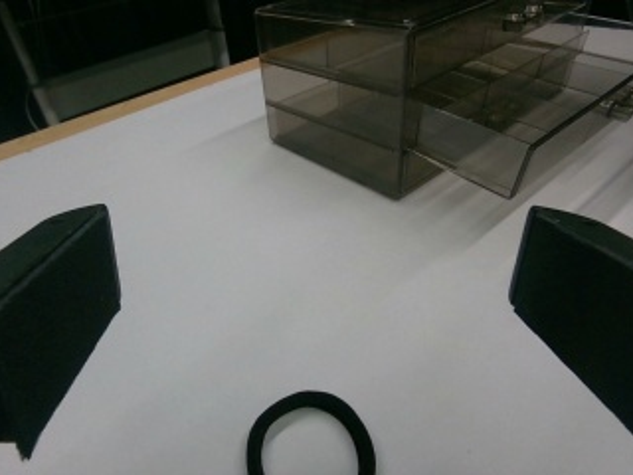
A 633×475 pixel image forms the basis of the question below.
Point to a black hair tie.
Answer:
[311, 436]

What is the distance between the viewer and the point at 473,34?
26.4 cm

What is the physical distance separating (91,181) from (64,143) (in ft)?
0.34

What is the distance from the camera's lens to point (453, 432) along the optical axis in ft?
0.55

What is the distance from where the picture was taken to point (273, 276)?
238 mm

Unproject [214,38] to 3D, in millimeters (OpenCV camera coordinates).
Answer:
(-480, -934, 1980)

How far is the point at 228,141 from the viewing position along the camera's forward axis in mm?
373

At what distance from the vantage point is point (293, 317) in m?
0.21

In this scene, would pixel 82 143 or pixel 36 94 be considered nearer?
pixel 82 143

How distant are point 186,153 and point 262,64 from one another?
10.1 centimetres

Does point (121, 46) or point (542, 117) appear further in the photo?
point (121, 46)

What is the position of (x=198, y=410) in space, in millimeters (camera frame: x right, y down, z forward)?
(-49, 73, 176)

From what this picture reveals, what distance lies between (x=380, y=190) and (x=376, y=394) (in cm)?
14.7

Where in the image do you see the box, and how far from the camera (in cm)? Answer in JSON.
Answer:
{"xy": [359, 99], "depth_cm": 26.6}

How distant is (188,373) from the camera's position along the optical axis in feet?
0.63

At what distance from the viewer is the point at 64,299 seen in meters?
0.07

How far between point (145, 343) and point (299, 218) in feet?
0.40

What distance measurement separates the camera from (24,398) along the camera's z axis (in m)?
0.06

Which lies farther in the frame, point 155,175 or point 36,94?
point 36,94
